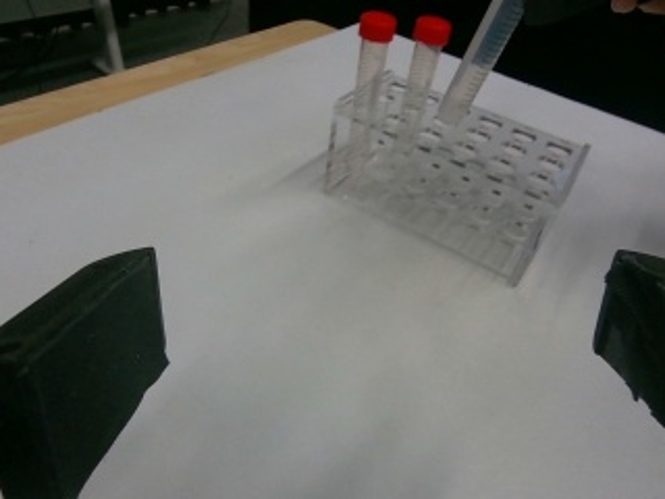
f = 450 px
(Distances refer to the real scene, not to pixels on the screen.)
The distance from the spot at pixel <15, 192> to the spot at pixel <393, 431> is 0.290 m.
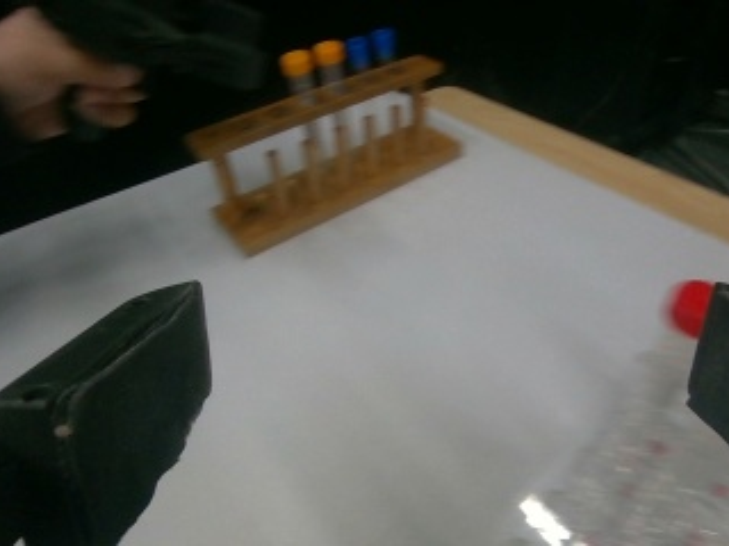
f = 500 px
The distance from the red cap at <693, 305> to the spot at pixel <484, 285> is 0.196 m.
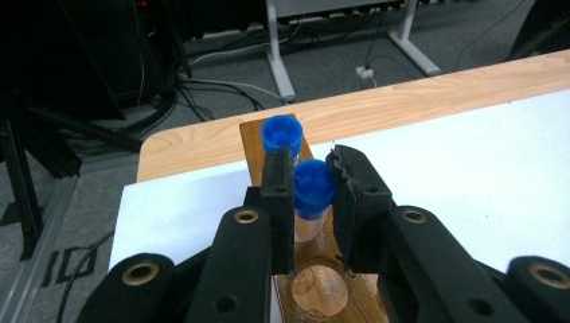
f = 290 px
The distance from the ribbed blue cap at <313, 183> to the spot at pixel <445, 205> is 0.182 m.
